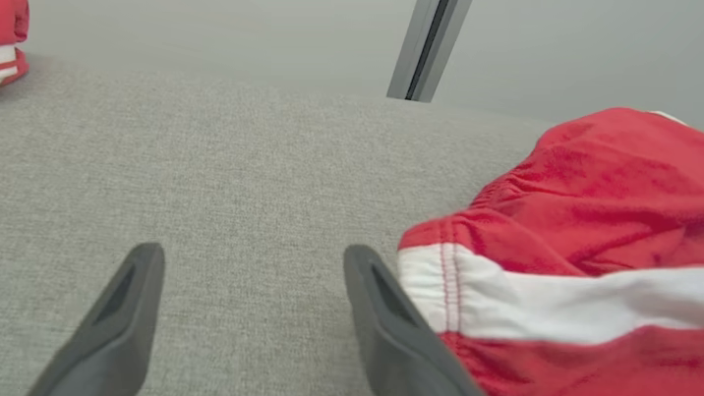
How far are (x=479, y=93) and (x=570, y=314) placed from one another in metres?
0.643

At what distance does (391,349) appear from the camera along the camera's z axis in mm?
79

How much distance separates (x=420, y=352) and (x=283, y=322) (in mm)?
107

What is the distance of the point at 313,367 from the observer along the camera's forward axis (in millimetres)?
164

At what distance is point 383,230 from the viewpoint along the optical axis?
0.235 meters

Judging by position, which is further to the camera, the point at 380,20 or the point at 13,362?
the point at 380,20

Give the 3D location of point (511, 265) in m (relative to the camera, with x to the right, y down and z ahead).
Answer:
(0.045, 0.020, 0.145)

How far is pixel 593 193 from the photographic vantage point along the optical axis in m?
0.224

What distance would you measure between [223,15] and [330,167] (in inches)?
16.99

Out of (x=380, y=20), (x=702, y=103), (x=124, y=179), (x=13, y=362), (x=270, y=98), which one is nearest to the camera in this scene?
(x=13, y=362)

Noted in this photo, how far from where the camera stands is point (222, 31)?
0.623 meters

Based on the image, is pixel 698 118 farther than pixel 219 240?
Yes

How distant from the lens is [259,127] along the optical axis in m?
0.300

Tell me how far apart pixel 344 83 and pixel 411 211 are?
0.468 m

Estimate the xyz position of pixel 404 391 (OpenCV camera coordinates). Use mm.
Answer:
(8, 30, 75)

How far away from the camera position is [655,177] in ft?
0.751

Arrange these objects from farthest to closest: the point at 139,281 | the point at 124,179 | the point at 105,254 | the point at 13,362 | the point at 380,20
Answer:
the point at 380,20, the point at 124,179, the point at 105,254, the point at 13,362, the point at 139,281

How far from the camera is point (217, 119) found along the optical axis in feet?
0.977

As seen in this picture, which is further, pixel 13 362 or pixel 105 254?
pixel 105 254

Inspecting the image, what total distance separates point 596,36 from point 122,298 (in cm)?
77.3

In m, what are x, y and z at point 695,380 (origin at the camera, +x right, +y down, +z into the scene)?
(0.111, 0.060, 0.169)

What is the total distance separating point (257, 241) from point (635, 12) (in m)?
0.697

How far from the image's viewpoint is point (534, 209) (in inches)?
8.31
